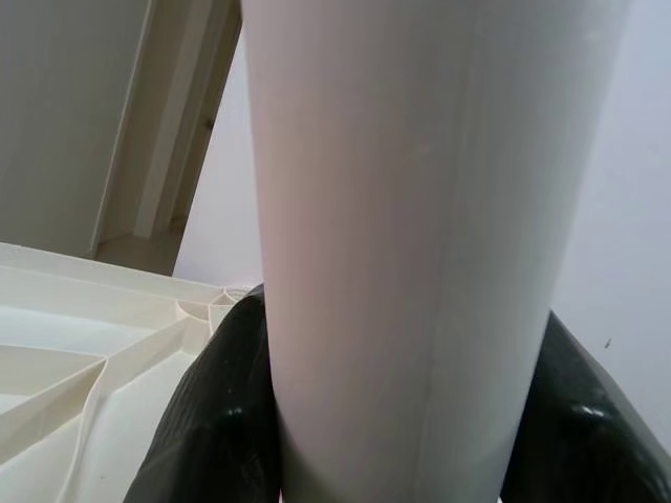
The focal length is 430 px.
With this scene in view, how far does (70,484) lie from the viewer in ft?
0.668

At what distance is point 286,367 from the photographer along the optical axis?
56mm

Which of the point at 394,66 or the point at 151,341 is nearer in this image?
the point at 394,66

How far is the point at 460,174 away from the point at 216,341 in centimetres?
4.4

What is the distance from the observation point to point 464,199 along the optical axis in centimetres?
5.1

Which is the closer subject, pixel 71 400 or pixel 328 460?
pixel 328 460

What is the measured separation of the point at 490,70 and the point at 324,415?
4.6 centimetres

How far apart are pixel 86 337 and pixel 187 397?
339 mm

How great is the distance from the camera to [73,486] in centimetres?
20.3

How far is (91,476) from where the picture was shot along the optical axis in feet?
0.698

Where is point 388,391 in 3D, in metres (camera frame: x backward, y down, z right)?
(-0.053, 0.018, 0.007)

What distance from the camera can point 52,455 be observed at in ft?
0.720

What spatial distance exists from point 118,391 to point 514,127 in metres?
0.320

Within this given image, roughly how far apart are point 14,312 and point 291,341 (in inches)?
15.31

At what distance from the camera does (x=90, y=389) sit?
28.3 cm

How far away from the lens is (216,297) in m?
0.424

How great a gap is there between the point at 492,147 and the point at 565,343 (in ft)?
0.107

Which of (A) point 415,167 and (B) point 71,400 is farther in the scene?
(B) point 71,400

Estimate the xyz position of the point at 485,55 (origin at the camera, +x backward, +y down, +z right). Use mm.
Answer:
(-46, -21, 16)

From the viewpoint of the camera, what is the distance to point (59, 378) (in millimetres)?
284

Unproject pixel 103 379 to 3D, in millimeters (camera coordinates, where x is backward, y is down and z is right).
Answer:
(-297, 95, -164)
